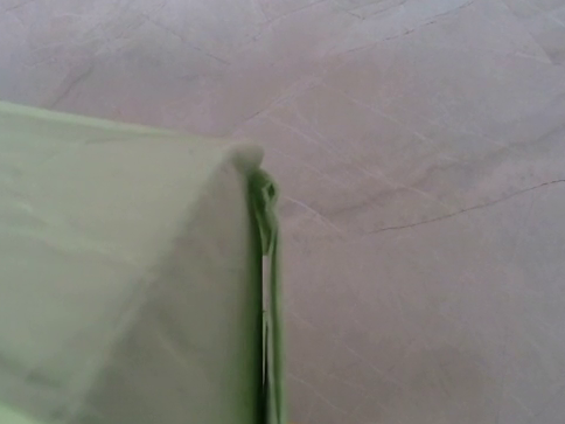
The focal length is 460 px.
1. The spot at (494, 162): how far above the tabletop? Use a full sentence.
Relative to the tabletop, the height of the spot at (494, 162) is 0 mm.
